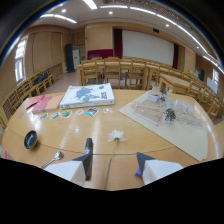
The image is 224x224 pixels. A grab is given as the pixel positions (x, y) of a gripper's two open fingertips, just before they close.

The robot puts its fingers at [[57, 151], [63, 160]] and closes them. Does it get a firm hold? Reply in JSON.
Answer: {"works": true}

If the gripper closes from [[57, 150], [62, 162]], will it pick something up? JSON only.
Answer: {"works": true}

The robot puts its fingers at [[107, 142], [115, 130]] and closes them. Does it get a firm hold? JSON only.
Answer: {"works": true}

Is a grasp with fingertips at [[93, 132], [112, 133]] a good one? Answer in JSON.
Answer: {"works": false, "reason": "finger_hits_object"}

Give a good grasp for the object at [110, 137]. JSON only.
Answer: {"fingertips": [[106, 136], [126, 137]]}

